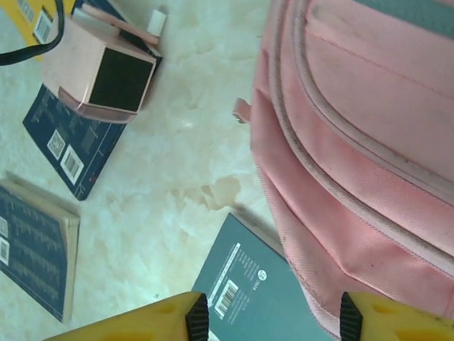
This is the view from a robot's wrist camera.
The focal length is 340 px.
**Question:** Which horizontal direction in the camera image points from the barcode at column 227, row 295 toward the book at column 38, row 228: left or right?
**Answer:** left

**Question:** Should an alarm that triggers when the book is right of the gripper in the camera view stay silent?
**Answer:** yes

**Question:** If you rotated this photo by 180 degrees, would the book be the higher of the two, compared with the barcode?
**Answer:** no

**Question:** Scanning the photo from top to bottom, which of the barcode or the book would you reach last?
**Answer:** the barcode

